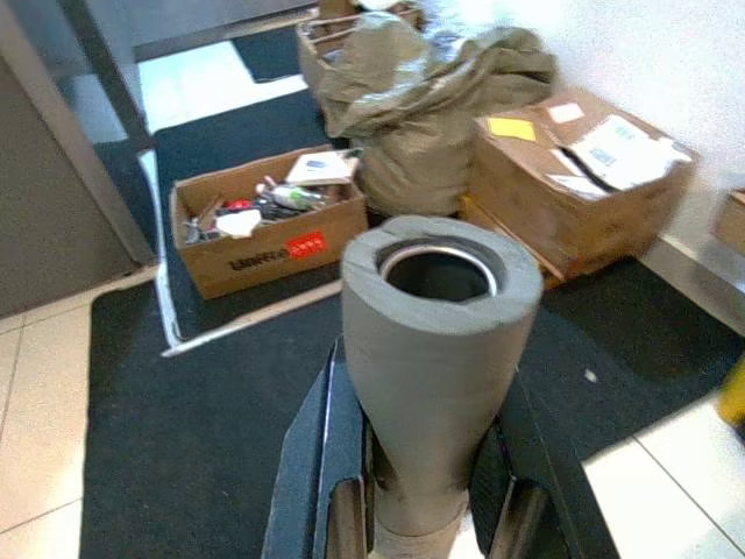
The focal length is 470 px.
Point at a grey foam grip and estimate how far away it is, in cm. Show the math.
Position in the image: (433, 360)
Edge pixels: (347, 350), (501, 401)
Size in the image = sqrt((501 - 347)^2 + (401 - 350)^2) = 162 px
True size: about 2.3 cm
Distance = focal length * true size / size in the image = 470 * 2.3 / 162 = 6.7 cm
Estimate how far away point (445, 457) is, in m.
0.075
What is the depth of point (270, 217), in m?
1.176
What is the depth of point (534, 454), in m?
0.069
